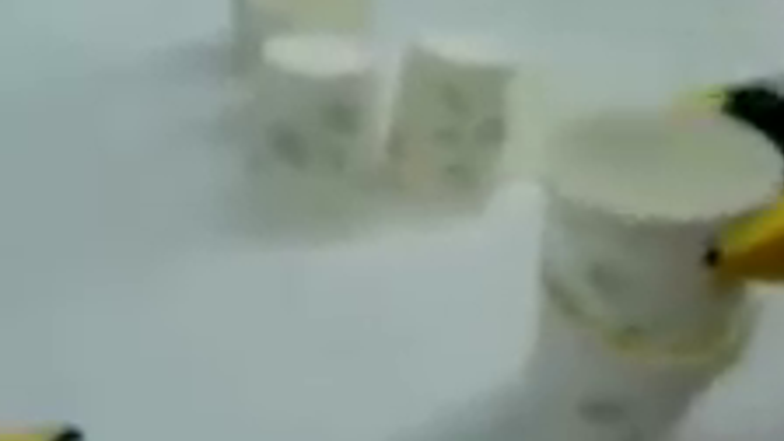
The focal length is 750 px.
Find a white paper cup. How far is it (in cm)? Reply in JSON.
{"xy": [449, 106], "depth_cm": 34.8}
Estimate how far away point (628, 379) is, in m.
0.205
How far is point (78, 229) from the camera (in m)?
0.318
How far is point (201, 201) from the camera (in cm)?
35.3
